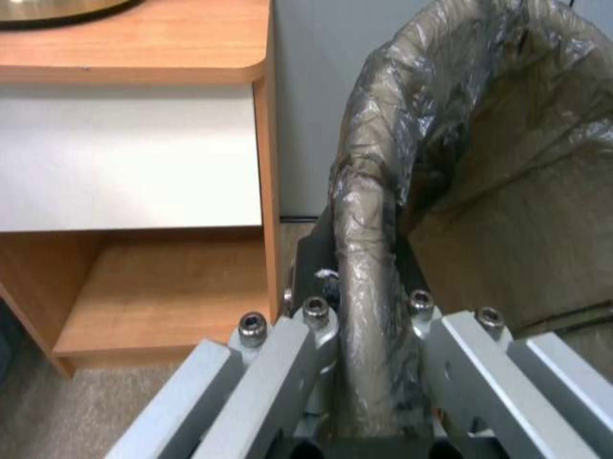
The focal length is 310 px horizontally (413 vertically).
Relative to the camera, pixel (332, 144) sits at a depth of 26.6 inches.
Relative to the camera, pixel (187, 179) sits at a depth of 13.3 inches.
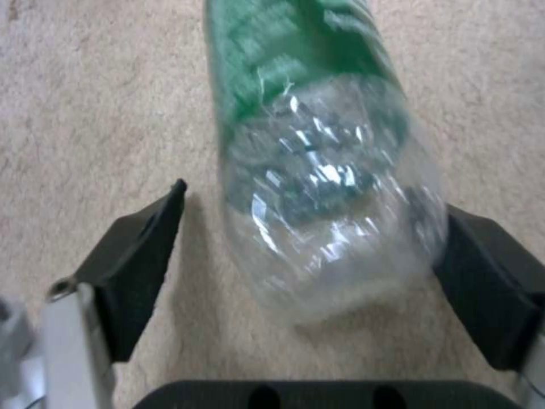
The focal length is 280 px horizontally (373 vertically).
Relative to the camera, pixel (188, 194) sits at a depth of 5.3 inches.
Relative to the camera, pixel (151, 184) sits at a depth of 5.4 inches.
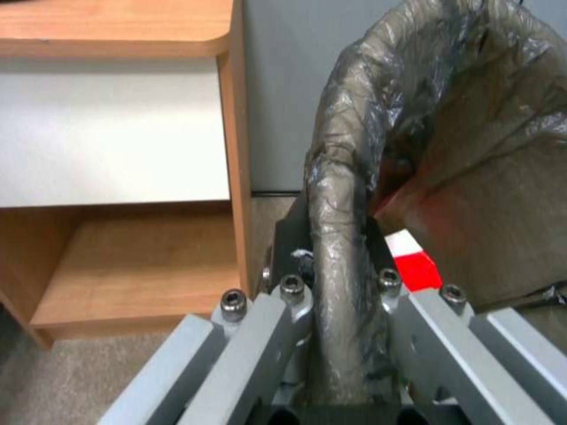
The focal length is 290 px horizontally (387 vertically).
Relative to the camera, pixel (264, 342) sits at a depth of 3.1 inches.
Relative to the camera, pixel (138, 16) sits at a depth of 11.4 inches.
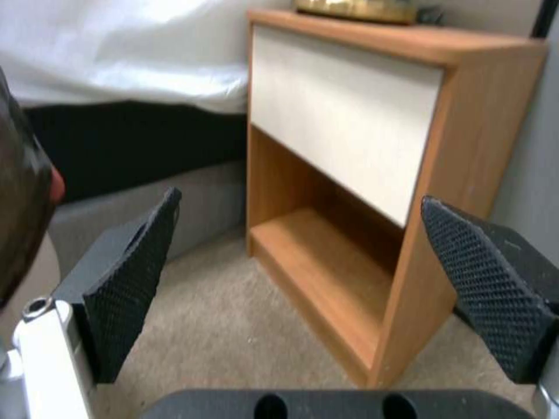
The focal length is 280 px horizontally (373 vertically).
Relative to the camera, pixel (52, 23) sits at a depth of 14.8 inches.
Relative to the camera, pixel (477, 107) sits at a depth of 12.5 inches.
